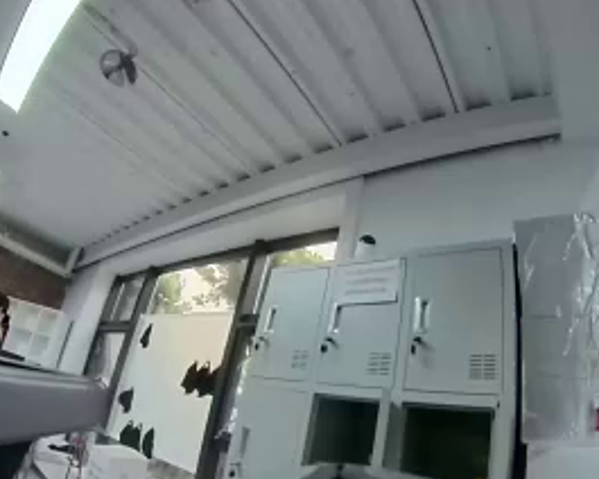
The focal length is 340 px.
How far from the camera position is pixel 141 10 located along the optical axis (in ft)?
5.264

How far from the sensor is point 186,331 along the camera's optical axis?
2.895 m

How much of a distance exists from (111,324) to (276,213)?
2.684 metres

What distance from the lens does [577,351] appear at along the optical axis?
65.7 cm

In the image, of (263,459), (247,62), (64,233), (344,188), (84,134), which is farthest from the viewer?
(64,233)

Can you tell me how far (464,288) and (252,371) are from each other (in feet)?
2.577

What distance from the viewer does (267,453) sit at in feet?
3.113

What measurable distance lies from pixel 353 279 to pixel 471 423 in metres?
0.647

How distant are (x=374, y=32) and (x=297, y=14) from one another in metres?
0.365

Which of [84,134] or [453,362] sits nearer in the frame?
[453,362]

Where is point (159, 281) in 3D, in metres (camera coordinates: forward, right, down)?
(3.694, -1.548, 0.426)

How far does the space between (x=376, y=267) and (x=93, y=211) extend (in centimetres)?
343.9

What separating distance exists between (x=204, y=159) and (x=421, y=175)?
1.570 metres

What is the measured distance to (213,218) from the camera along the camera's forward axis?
287.4 centimetres

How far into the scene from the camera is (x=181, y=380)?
2596 millimetres

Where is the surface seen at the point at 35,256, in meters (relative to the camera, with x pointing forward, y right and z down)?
(4.110, -3.533, 0.099)

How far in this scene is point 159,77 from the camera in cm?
197.9

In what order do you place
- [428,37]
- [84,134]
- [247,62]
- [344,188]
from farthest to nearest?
[84,134] → [344,188] → [247,62] → [428,37]

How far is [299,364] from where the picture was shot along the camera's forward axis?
3.499 feet

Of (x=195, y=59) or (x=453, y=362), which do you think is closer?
(x=453, y=362)

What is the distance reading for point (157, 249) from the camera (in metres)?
3.420

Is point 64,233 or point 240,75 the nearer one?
point 240,75

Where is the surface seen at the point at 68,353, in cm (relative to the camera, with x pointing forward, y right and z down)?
(357.9, -275.7, 122.8)
